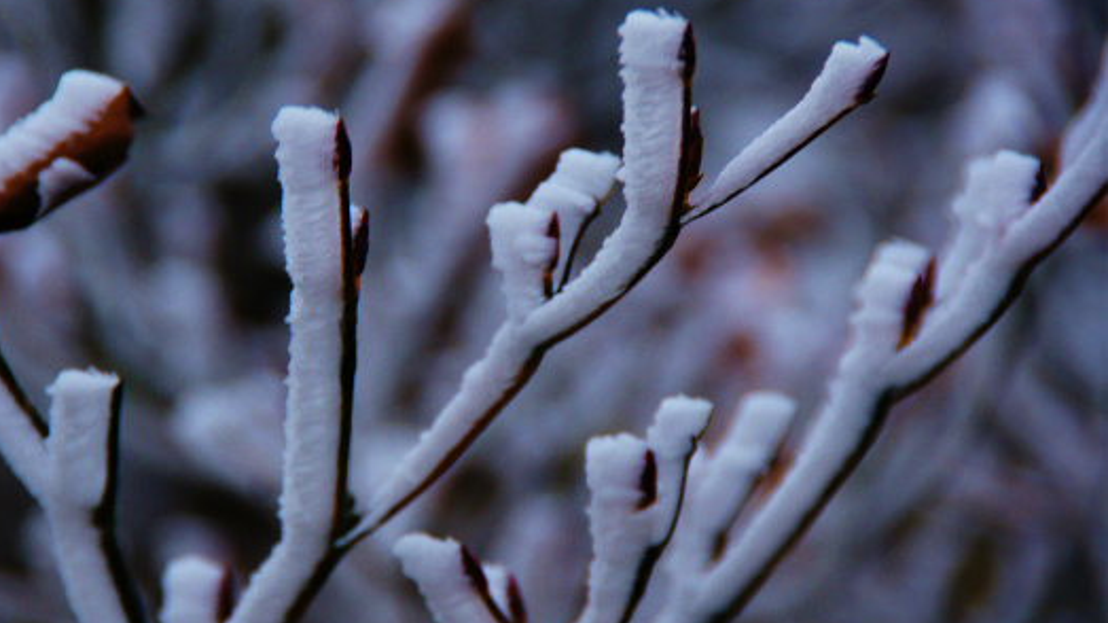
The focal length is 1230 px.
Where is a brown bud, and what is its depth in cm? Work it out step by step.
Location: (918, 304)
Edges: (901, 346), (933, 259)
Apparent span = √((933 - 901)² + (346 - 259)²) = 93 px
Real span ≈ 1.4 cm
Depth = focal length × real span / apparent span = 1230 × 1.4 / 93 = 18.5 cm
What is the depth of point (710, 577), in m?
0.19
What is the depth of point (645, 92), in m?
0.16
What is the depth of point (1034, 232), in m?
0.18
